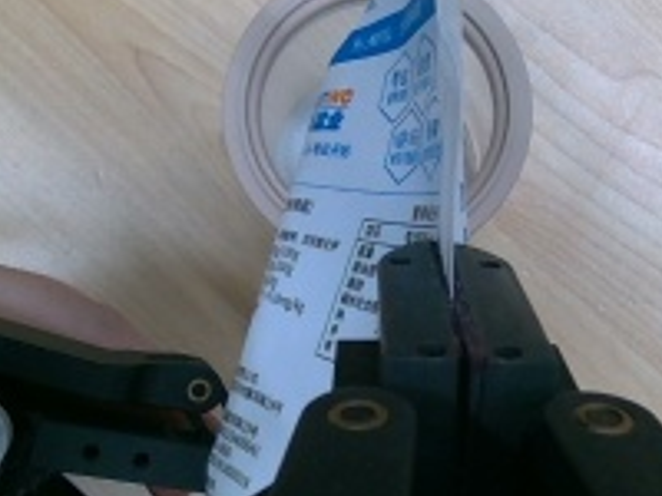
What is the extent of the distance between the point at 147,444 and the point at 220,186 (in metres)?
0.149

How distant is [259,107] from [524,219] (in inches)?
5.01

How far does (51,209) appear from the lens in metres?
0.285

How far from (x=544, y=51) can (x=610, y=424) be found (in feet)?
0.756

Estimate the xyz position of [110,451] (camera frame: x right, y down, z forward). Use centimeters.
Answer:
(-4.4, 4.1, 14.5)

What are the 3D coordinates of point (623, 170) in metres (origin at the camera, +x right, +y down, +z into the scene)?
(0.113, -0.030, 0.270)

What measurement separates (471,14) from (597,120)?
0.362 ft

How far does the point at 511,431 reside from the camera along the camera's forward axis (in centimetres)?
7.9

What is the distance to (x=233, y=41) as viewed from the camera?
0.282 meters

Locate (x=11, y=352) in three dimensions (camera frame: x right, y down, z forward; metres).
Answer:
(-0.055, 0.018, 0.128)

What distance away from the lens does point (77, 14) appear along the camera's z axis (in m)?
0.287

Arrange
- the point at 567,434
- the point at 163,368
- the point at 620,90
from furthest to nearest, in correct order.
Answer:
the point at 620,90 > the point at 163,368 > the point at 567,434

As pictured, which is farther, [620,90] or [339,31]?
[620,90]

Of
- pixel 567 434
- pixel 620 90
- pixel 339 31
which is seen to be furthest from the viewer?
pixel 620 90

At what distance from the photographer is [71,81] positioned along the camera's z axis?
11.26 inches

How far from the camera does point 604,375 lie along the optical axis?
0.267 m

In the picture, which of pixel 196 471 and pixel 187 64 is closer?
pixel 196 471

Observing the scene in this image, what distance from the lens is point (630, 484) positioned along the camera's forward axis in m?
0.061

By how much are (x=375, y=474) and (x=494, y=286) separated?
0.041 meters

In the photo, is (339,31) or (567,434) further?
(339,31)

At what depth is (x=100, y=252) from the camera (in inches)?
11.12

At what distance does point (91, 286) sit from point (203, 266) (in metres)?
0.044

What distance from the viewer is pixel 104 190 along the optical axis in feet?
0.930
